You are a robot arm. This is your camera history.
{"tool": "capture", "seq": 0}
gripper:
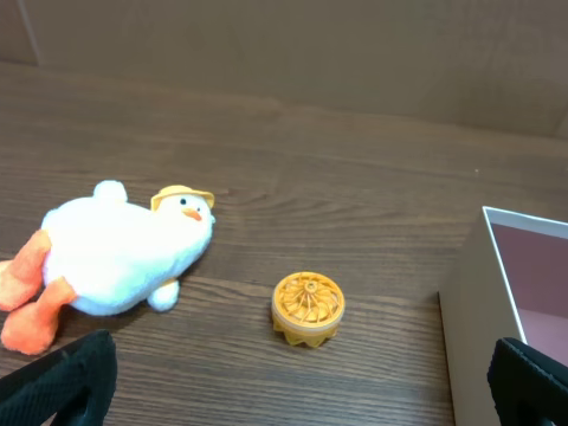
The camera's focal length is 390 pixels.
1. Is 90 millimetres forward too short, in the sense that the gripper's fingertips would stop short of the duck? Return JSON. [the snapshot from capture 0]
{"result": true}
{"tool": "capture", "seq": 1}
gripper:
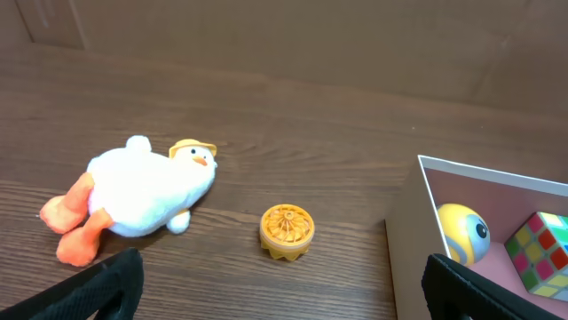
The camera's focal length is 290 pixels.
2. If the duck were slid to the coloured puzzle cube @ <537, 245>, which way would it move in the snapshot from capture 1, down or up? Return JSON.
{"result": "down"}
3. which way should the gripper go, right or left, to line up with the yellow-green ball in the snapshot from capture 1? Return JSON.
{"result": "right"}
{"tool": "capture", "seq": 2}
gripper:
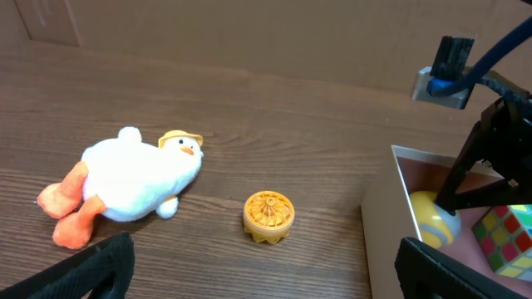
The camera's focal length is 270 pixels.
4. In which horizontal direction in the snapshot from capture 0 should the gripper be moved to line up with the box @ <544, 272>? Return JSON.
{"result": "right"}
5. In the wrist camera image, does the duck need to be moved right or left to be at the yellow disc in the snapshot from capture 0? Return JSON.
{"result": "right"}
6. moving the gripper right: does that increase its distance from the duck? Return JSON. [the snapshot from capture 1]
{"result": true}
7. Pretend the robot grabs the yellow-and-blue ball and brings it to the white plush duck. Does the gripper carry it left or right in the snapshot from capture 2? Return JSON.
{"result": "left"}
